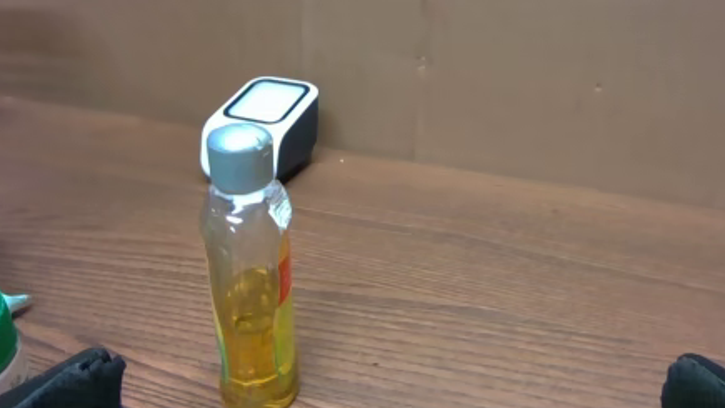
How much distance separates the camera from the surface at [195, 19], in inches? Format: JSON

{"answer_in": 26.8}

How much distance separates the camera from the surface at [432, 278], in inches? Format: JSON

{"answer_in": 17.3}

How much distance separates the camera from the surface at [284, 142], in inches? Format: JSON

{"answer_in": 21.8}

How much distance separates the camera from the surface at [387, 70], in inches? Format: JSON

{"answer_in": 24.4}

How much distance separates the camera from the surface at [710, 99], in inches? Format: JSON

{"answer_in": 20.1}

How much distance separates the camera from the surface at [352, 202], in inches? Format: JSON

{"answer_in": 21.8}

